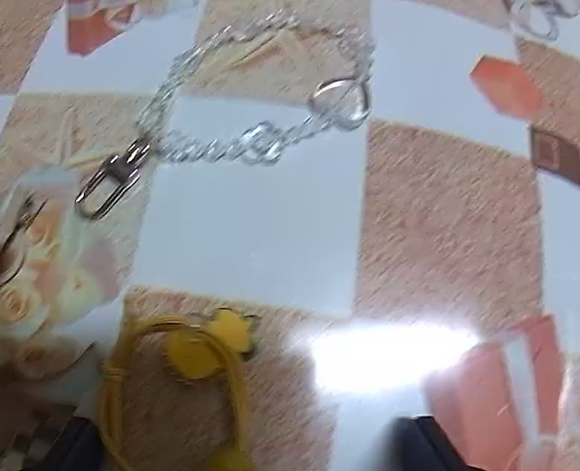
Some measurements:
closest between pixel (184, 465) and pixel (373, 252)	pixel (184, 465)
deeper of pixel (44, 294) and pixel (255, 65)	pixel (255, 65)
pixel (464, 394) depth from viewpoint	0.119 meters
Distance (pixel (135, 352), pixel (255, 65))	0.102 meters
